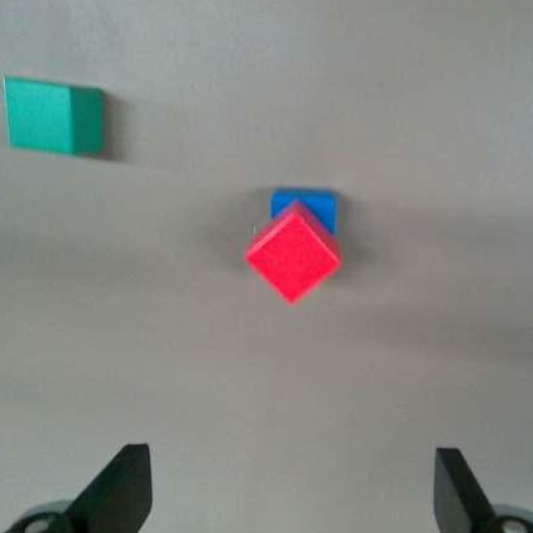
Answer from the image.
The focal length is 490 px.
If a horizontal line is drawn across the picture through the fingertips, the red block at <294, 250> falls above it.
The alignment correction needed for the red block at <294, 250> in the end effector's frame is 0.012 metres to the left and 0.062 metres up.
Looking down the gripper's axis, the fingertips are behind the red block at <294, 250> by 0.185 metres.
